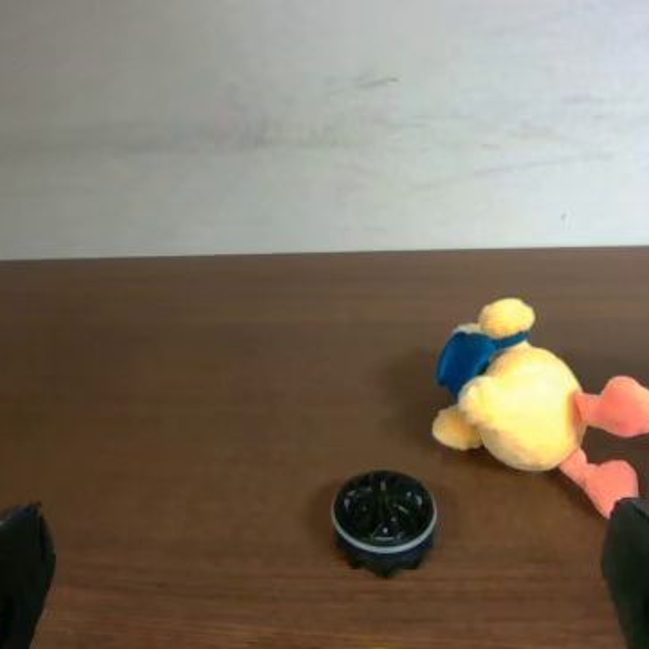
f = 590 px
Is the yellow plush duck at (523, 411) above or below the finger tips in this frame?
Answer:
above
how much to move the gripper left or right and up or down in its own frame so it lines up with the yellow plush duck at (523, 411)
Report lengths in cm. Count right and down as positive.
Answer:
10.0, 10.2
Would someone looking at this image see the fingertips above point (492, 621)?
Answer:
yes
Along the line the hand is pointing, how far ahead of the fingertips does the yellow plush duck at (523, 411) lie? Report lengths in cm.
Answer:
18.4
